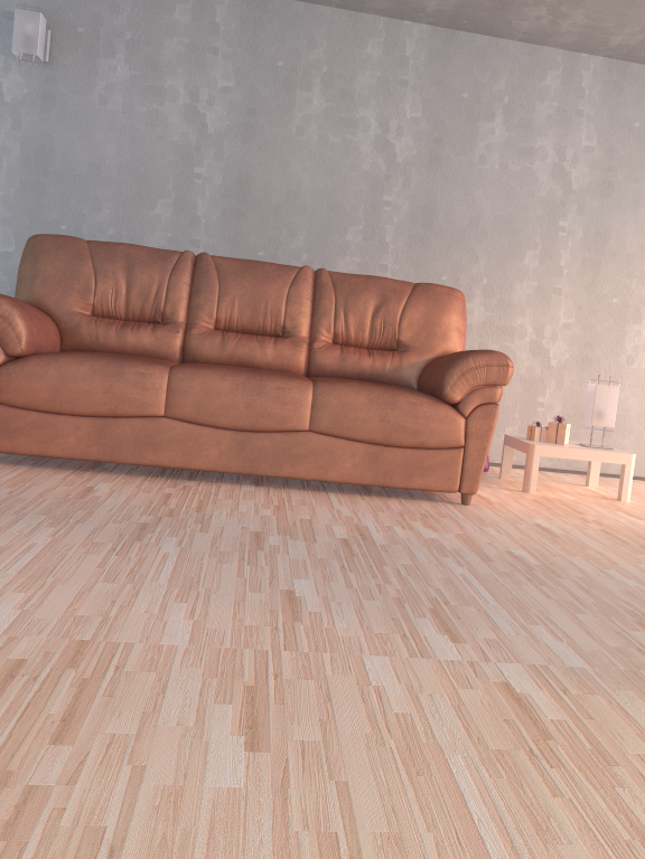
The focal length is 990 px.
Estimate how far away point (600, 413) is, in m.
5.018
